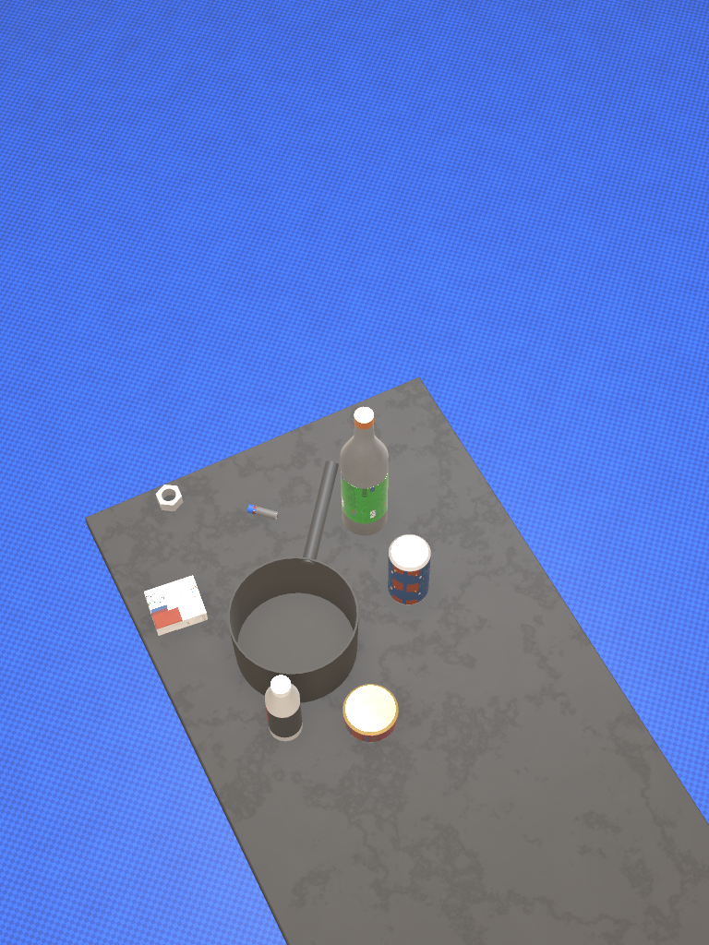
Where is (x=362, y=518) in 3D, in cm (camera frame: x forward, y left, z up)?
(251.8, -1.3, -7.4)

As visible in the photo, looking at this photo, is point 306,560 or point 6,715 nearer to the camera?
point 306,560

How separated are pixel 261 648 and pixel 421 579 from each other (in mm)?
277

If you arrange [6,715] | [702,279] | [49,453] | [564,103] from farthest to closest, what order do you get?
[564,103], [702,279], [49,453], [6,715]

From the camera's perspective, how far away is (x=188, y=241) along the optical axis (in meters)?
3.847

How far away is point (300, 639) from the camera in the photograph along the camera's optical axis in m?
2.462

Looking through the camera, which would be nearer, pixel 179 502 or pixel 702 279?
pixel 179 502

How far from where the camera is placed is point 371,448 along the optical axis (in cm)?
238.3

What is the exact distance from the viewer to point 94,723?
3171mm

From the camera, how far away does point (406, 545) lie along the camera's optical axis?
241.6cm

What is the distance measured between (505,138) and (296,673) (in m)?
2.123

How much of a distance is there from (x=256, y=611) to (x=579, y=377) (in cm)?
139.0

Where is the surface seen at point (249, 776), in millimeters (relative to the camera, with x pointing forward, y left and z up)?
(2347, 159, -461)

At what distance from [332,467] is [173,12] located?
2259 millimetres

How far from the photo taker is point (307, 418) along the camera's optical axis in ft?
11.690

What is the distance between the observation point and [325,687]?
2.389m

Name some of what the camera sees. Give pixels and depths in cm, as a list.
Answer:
- box (175, 605): 247.2 cm
- can (370, 712): 236.2 cm

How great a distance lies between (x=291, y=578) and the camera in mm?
2465
